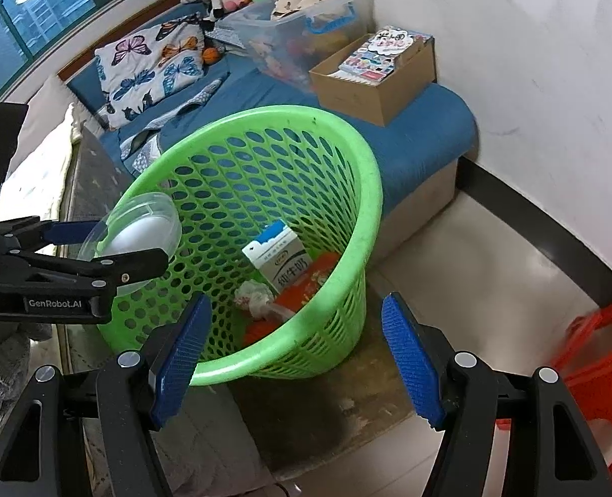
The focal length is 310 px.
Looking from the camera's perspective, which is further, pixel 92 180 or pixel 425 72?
pixel 425 72

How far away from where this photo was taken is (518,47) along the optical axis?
1.346 feet

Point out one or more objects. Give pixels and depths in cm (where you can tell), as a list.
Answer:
- clear storage bin (294, 28)
- blue bed (420, 134): 61.5 cm
- blue-and-white milk carton (276, 255): 36.7 cm
- butterfly-print pillow (142, 74): 117.3 cm
- crumpled white wad (254, 295): 41.3 cm

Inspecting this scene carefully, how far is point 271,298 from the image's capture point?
16.62 inches

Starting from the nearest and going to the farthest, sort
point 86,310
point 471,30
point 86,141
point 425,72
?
1. point 86,310
2. point 86,141
3. point 471,30
4. point 425,72

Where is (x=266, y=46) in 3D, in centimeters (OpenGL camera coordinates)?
(-11.1, 57.6, -74.9)

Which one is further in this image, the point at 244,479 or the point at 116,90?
the point at 116,90

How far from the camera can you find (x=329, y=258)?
401 mm

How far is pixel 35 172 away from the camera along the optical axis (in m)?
0.403

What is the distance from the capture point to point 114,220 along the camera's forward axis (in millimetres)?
214

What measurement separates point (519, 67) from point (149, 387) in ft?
2.399

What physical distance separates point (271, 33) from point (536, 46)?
635 millimetres

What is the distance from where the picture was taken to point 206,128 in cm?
30.9

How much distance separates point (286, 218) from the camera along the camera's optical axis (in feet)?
1.358

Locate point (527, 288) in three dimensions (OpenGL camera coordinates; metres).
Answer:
(0.598, -0.124, -0.678)

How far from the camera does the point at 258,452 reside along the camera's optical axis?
33.7cm

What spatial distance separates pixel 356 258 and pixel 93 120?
1674 mm

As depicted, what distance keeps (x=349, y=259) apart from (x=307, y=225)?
24.2 centimetres
